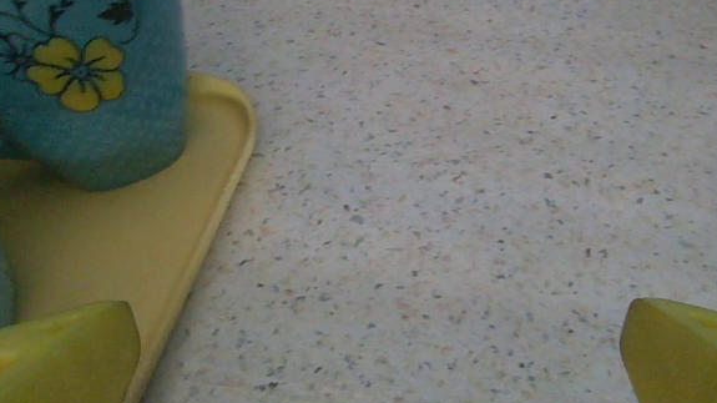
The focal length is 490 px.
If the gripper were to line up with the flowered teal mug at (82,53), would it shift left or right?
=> It's left for the flowered teal mug at (82,53).
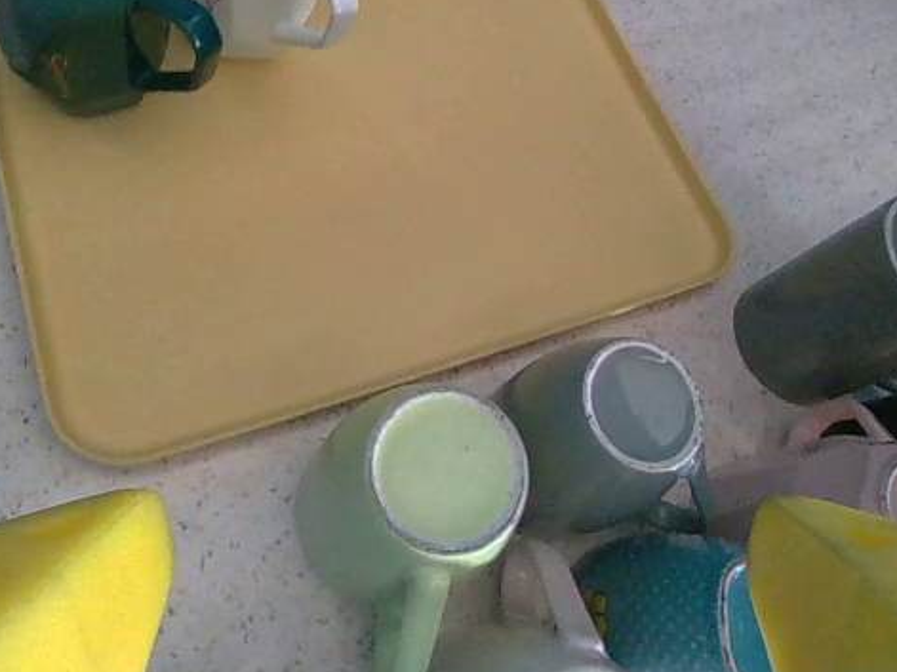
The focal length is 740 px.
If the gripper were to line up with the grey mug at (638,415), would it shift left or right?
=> It's right for the grey mug at (638,415).
